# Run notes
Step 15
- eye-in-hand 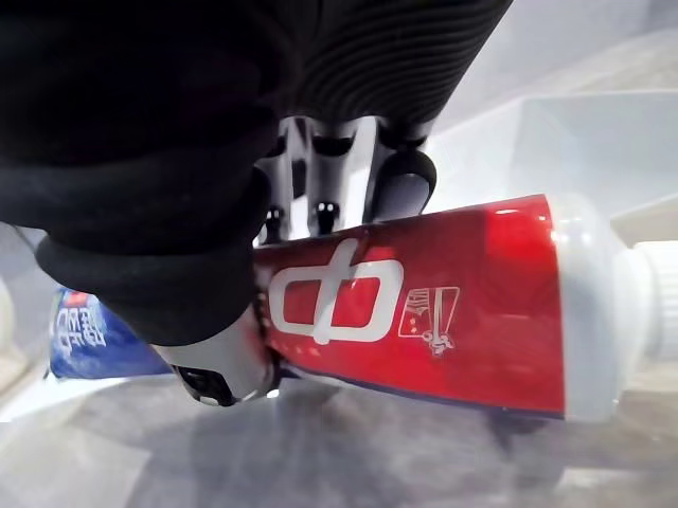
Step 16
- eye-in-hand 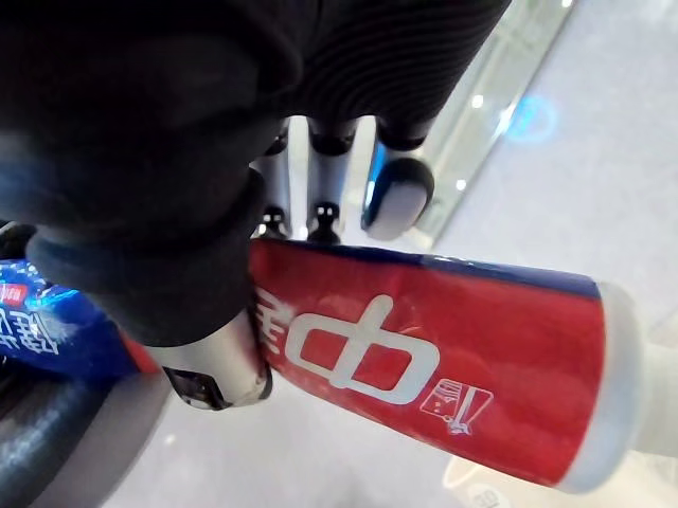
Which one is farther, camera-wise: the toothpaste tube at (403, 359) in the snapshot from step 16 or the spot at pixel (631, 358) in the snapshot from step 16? the toothpaste tube at (403, 359) in the snapshot from step 16
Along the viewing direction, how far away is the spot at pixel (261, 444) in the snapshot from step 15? roughly 12.7 cm
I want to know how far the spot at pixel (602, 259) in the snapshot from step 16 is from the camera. roughly 41.9 cm
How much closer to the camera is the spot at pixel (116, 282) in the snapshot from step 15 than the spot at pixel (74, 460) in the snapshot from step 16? 7.0 cm
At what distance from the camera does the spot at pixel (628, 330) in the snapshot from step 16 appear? roughly 6.0 cm
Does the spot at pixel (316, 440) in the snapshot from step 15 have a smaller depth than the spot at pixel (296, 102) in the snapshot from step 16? nope
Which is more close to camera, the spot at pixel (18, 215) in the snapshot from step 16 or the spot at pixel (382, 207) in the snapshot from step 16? the spot at pixel (18, 215) in the snapshot from step 16
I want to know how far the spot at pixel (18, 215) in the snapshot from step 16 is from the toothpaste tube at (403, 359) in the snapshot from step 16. roughly 8.5 cm
